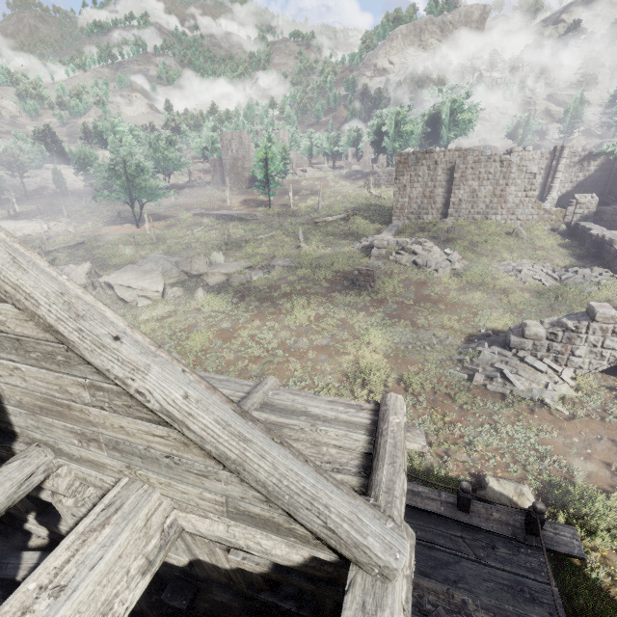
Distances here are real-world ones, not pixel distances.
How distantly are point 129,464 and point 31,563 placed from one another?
4292mm

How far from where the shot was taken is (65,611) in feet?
7.99

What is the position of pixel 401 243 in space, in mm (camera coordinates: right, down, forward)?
(6540, -4575, 21688)

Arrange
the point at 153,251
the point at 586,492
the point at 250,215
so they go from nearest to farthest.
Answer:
1. the point at 586,492
2. the point at 153,251
3. the point at 250,215

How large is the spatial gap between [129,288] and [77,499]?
1978 cm

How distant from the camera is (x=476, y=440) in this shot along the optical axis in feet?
31.0

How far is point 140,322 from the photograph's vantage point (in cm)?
1627

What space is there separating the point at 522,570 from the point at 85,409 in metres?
6.99

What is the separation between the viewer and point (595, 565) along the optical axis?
6.40 m

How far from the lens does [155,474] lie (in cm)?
319

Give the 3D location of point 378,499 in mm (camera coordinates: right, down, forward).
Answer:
(681, 1863, 3004)

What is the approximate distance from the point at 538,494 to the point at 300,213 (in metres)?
40.1

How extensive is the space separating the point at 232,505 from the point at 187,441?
2.62ft

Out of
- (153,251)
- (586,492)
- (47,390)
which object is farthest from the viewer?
(153,251)

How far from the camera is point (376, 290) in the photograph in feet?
58.1

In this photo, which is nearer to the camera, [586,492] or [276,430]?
[276,430]

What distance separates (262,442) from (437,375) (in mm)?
11117

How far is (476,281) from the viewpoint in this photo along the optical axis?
18344 millimetres

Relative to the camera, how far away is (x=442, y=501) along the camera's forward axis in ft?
19.9

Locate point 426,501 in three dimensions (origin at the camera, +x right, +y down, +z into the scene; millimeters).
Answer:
(2319, 3796, 6059)

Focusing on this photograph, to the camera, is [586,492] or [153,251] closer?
[586,492]

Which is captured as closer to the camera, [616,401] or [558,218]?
[616,401]

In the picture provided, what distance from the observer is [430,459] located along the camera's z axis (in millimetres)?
9023
